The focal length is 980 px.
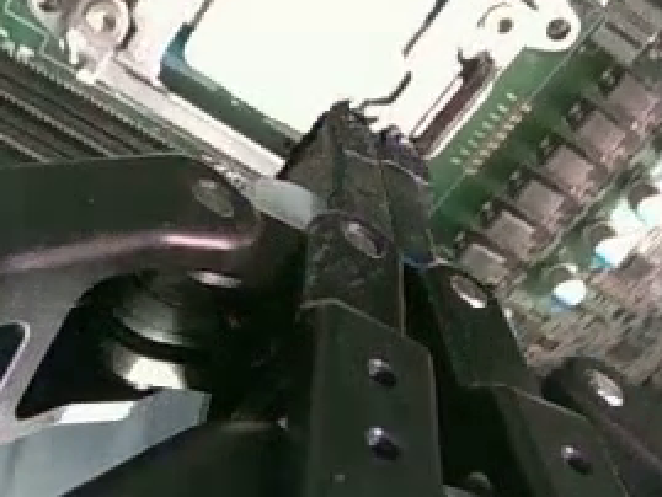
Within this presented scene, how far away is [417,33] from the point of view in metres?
0.20

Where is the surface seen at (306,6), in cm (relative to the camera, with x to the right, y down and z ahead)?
(-0.5, -5.0, 19.8)

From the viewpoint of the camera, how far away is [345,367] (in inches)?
3.53

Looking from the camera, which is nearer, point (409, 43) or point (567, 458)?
point (567, 458)

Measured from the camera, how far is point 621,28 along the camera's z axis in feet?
0.70

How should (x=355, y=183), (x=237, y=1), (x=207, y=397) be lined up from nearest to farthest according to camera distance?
(x=207, y=397) < (x=355, y=183) < (x=237, y=1)

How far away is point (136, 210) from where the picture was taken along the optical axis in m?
0.10

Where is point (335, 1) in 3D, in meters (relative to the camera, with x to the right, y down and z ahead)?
(0.001, -0.050, 0.198)

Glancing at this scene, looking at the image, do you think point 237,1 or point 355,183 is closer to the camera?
point 355,183

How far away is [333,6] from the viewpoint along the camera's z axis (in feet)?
0.65

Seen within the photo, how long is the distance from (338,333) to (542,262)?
15.9 cm

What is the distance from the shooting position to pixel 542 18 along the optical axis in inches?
8.19

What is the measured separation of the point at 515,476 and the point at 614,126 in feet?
0.47

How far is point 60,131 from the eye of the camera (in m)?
0.22

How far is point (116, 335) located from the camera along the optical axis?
0.11 meters

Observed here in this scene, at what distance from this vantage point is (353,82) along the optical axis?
20.9 centimetres

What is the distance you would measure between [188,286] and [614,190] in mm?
153

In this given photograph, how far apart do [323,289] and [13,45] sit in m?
0.13

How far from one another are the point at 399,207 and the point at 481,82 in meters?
0.08

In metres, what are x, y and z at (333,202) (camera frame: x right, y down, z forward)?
(0.000, -0.006, 0.128)

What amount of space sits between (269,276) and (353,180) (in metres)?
0.03

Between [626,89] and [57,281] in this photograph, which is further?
[626,89]

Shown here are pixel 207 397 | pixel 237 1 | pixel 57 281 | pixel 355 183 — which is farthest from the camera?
pixel 237 1
